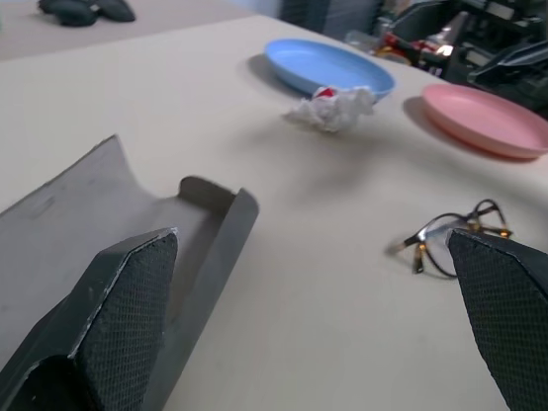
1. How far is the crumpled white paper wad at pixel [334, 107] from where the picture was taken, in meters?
0.418 m
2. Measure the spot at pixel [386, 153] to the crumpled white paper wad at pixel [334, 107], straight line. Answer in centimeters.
7.5 cm
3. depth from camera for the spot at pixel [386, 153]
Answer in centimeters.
41.9 cm
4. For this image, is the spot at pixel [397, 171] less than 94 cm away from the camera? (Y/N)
Y
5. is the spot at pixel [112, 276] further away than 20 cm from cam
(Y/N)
N
